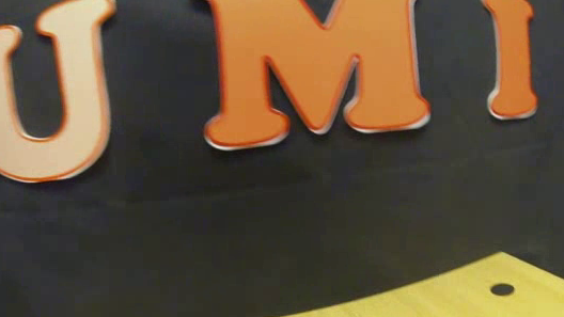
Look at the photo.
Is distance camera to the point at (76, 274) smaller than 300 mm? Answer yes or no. No.
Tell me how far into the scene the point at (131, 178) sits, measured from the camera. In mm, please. 411 mm.
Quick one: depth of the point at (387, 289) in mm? 541 mm.
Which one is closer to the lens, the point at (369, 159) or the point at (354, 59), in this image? The point at (354, 59).
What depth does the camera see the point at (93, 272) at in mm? 420 mm.
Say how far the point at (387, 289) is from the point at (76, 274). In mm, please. 516 mm.
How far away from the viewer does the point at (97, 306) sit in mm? 432 mm.
